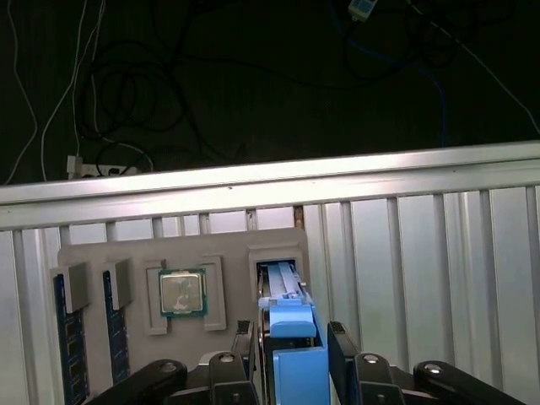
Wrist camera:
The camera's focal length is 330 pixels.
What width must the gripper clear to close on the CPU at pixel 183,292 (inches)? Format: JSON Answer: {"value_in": 1.5}
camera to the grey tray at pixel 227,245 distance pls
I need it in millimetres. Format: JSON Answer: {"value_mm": 277}
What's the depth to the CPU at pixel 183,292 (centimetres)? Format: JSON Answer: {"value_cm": 26.4}
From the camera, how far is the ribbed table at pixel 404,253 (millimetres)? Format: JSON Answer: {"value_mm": 284}
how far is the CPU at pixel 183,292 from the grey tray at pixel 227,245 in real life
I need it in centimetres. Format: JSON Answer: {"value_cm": 5.1}
